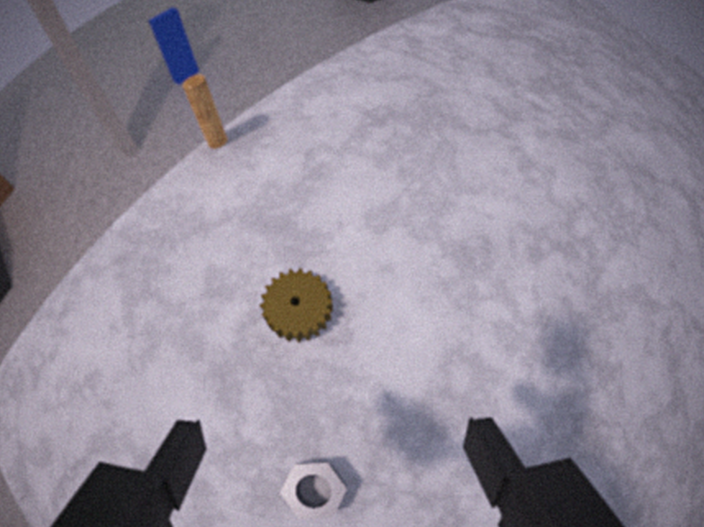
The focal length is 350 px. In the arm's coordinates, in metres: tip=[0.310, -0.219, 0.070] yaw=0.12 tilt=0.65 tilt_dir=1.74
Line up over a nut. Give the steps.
Nut: at (312, 506)
Spot straight below the gripper: (342, 434)
Gap right in the image ≈ -0.020 m
Gap up in the image ≈ -0.052 m
Image right, in the arm's axes = (cos(yaw), sin(yaw)) = (cos(0.12), sin(0.12)) = (0.993, 0.120)
Image up, in the arm's axes = (-sin(yaw), cos(yaw)) = (-0.120, 0.993)
Move = gap right · image right + gap up · image up = -0.020 · (0.993, 0.120) + (-0.052) · (-0.120, 0.993) = (-0.014, -0.054) m
Target = tip + move = (0.310, -0.219) + (-0.014, -0.054) = (0.296, -0.273) m
Length of the move = √((-0.014)² + (-0.054)²) = 0.056 m
Lined up already (within 0.02 m)? 0.056 ≥ 0.02, so no
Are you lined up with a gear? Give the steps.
Gear: at (302, 314)
Spot straight below the gripper: (342, 434)
Gap right in the image ≈ -0.027 m
Gap up in the image ≈ 0.086 m
Image right, in the arm's axes = (cos(yaw), sin(yaw)) = (cos(0.12), sin(0.12)) = (0.993, 0.120)
Image up, in the arm's axes = (-sin(yaw), cos(yaw)) = (-0.120, 0.993)
Move = gap right · image right + gap up · image up = -0.027 · (0.993, 0.120) + 0.086 · (-0.120, 0.993) = (-0.037, 0.082) m
Target = tip + move = (0.310, -0.219) + (-0.037, 0.082) = (0.273, -0.137) m
Length of the move = √((-0.037)² + 0.082²) = 0.090 m
Lined up (within 0.02 m)? 0.090 ≥ 0.02, so no
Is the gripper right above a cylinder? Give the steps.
Cylinder: at (205, 110)
Spot straight below the gripper: (342, 434)
Gap right in the image ≈ -0.127 m
Gap up in the image ≈ 0.285 m
Image right, in the arm's axes = (cos(yaw), sin(yaw)) = (cos(0.12), sin(0.12)) = (0.993, 0.120)
Image up, in the arm's axes = (-sin(yaw), cos(yaw)) = (-0.120, 0.993)
Move = gap right · image right + gap up · image up = -0.127 · (0.993, 0.120) + 0.285 · (-0.120, 0.993) = (-0.160, 0.268) m
Target = tip + move = (0.310, -0.219) + (-0.160, 0.268) = (0.150, 0.049) m
Length of the move = √((-0.160)² + 0.268²) = 0.312 m
Lined up (within 0.02 m)? 0.312 ≥ 0.02, so no
